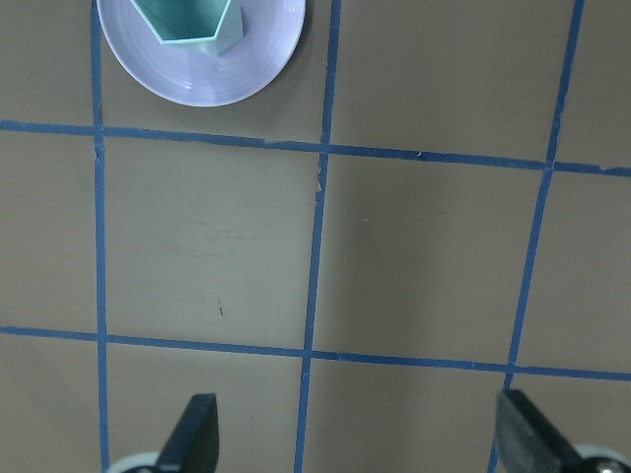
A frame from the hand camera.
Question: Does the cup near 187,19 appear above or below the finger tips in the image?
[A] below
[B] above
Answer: B

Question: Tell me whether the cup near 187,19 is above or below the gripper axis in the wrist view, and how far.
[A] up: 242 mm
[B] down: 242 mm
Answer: A

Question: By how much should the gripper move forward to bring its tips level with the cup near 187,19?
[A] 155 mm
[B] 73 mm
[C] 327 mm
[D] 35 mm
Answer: C

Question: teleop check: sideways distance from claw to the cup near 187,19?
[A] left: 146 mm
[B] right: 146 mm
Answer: A

